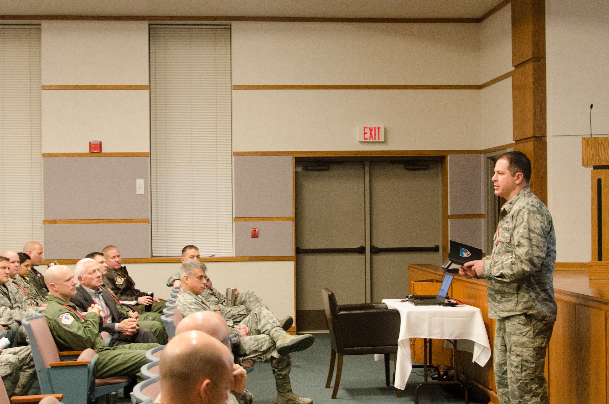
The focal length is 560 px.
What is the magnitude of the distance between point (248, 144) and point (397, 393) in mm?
3685

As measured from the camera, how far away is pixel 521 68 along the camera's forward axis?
610 cm

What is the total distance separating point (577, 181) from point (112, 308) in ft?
15.3

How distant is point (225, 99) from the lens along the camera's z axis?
720 cm

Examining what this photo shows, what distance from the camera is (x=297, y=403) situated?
168 inches

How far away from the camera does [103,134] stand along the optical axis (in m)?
6.91

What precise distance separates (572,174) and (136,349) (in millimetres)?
4525

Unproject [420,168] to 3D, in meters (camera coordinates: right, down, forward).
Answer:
(1.52, -0.44, 7.36)

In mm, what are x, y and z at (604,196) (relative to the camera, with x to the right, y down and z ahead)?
(1927, -34, 3594)

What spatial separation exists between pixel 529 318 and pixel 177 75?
18.0ft

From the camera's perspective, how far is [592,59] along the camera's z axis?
5.72 metres

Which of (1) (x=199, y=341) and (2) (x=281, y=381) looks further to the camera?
(2) (x=281, y=381)

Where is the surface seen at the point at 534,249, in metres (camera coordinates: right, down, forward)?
(1.21, 0.25, 2.95)

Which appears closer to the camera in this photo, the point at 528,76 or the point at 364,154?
the point at 528,76

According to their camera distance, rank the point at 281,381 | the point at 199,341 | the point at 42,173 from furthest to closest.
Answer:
the point at 42,173, the point at 281,381, the point at 199,341

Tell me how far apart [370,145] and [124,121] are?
307 centimetres

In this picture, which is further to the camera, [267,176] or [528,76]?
[267,176]

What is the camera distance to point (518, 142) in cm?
615

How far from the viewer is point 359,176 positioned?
24.0 feet

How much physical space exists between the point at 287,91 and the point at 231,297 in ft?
9.14

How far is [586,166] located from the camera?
372 cm

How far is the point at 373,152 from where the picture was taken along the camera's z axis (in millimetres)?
7141

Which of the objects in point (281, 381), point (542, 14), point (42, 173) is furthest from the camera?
point (42, 173)
